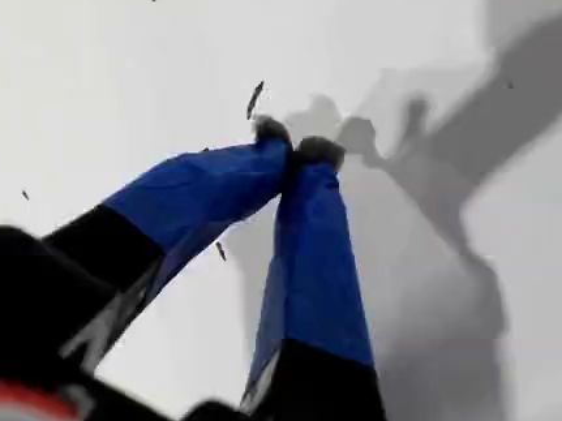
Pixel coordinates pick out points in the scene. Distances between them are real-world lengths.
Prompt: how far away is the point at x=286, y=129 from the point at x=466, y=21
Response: The distance is about 54 mm.

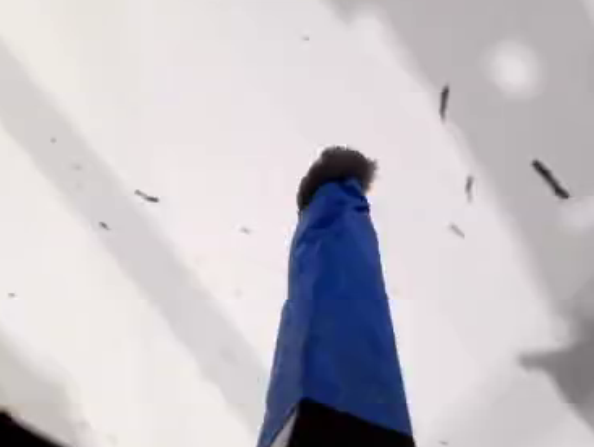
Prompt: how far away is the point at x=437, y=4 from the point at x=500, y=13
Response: The distance is about 20 mm.

